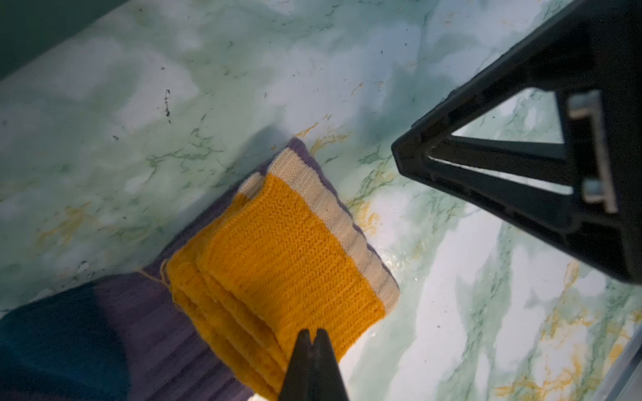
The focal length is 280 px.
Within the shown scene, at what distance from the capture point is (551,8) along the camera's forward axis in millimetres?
206

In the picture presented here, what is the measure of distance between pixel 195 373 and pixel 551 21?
0.157 meters

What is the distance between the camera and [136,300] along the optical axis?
110mm

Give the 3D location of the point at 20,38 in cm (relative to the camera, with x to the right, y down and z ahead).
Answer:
(-12.6, -6.3, 10.8)

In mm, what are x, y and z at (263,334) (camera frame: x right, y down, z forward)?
(-23, 49, 112)

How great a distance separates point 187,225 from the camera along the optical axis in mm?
127

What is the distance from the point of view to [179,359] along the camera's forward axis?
0.116m

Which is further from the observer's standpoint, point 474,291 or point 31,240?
point 474,291

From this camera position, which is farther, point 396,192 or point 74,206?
point 396,192

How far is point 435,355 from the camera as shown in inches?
6.50

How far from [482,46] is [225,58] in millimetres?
164

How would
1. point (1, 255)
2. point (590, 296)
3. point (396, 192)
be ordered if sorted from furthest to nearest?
1. point (590, 296)
2. point (396, 192)
3. point (1, 255)

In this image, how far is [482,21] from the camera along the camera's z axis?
185mm

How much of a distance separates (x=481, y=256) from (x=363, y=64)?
129 mm

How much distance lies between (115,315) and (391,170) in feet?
0.466

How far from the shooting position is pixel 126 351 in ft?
0.356

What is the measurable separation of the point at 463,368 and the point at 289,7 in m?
0.213

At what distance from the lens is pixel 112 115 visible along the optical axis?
0.118 m

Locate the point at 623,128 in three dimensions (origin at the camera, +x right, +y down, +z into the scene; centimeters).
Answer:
(6.3, -1.4, 6.0)

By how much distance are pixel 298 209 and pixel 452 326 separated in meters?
0.118

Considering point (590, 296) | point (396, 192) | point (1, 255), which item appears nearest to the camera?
point (1, 255)

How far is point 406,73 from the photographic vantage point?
0.165 metres

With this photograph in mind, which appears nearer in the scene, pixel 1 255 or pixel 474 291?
pixel 1 255
